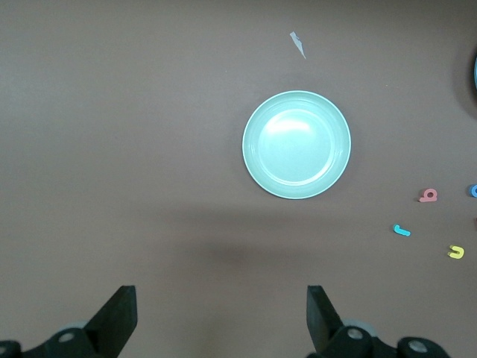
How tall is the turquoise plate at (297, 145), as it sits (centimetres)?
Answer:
About 2.1 cm
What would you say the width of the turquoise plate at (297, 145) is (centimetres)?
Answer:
About 19.7 cm
